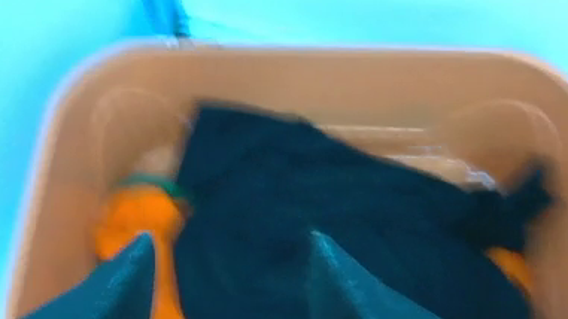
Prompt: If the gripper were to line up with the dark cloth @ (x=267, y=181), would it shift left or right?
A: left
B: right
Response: B: right

